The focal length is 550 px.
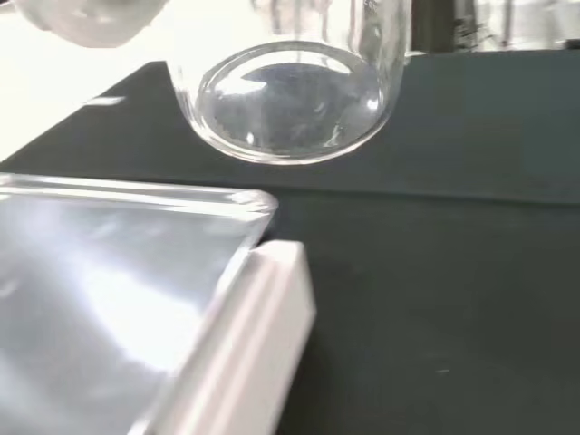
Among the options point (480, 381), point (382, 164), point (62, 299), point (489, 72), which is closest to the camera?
point (62, 299)

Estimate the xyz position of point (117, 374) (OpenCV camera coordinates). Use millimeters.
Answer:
(-60, 54, 191)

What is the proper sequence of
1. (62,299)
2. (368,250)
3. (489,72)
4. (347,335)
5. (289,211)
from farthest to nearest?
(489,72) → (289,211) → (368,250) → (347,335) → (62,299)

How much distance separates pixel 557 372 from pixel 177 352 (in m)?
0.175

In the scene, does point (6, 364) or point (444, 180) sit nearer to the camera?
point (6, 364)

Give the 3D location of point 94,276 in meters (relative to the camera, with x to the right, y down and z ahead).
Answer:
(-0.084, 0.025, 0.238)

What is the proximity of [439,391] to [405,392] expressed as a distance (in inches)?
0.61

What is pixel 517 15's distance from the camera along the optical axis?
321.5 cm

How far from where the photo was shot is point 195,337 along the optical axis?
7.83 inches

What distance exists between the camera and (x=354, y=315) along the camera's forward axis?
0.300 meters

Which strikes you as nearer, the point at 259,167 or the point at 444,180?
the point at 444,180

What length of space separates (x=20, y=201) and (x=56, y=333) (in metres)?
0.114

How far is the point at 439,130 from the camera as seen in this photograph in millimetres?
478

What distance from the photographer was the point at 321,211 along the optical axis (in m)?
0.390

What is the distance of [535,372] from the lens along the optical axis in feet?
0.845

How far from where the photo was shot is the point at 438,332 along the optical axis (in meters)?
0.285

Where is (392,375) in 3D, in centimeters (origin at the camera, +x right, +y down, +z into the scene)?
(4.8, 7.5, 26.5)

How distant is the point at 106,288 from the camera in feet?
0.757

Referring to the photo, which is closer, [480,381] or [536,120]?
[480,381]

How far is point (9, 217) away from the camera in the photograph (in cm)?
28.6

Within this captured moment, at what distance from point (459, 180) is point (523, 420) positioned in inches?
8.03

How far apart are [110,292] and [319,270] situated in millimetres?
141

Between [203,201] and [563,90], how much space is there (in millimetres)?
401
